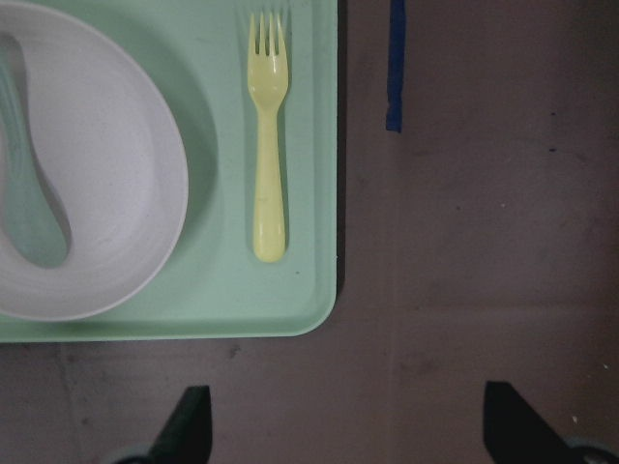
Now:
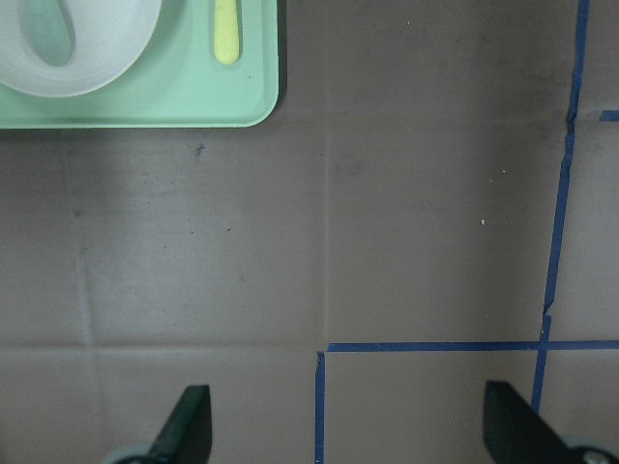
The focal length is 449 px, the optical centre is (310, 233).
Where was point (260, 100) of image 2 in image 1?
[311, 299]
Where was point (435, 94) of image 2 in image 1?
[530, 285]
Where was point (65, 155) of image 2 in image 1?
[66, 360]
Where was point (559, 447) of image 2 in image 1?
on the gripper
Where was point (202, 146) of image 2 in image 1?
[237, 348]
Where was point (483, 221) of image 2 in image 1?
[575, 418]
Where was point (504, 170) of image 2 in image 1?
[605, 365]
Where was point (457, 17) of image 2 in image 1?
[566, 198]
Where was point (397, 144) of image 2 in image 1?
[479, 341]
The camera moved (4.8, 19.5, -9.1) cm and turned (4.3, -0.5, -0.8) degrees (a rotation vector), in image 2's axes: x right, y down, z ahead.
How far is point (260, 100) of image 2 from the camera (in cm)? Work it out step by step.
Match in image 1: (311, 299)
Lens distortion: small
With the camera's turn undone = (311, 299) rotated by (-4.3, 0.5, 0.8) degrees = (314, 334)
Disparity in y = 334 - 100 = 234 px
Pixels from centre = 334 - 233 = 101 px
Depth = (focal length × move down - pixels from centre × move ahead) / disparity = (449 × 19.5 - 101 × (-9.1)) / 234 = (8755.5 - (-919.1)) / 234 = 9674.6 / 234 = 41.3 cm
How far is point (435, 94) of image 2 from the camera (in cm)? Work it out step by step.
Match in image 1: (530, 285)
Lens distortion: small
With the camera's turn undone = (530, 285) rotated by (-4.3, 0.5, 0.8) degrees = (537, 323)
Disparity in y = 323 - 94 = 229 px
Pixels from centre = 323 - 233 = 90 px
Depth = (focal length × move down - pixels from centre × move ahead) / disparity = (449 × 19.5 - 90 × (-9.1)) / 229 = (8755.5 - (-819)) / 229 = 9574.5 / 229 = 41.8 cm
